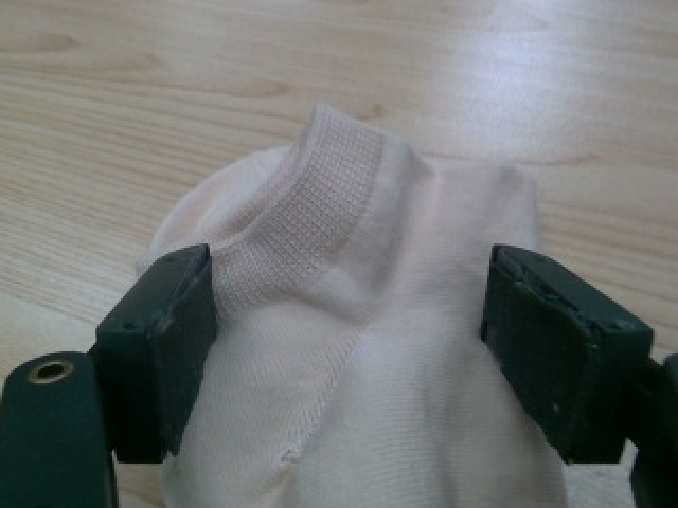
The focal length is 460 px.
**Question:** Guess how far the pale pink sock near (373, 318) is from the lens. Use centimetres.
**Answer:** 9.4

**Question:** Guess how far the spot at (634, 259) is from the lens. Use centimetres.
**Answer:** 12.5

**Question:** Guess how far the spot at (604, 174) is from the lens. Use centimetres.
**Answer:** 14.0

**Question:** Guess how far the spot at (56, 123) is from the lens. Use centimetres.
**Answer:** 14.7

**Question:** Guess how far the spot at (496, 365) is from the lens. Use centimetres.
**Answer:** 9.1

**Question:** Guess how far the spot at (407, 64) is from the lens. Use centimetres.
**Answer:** 16.4

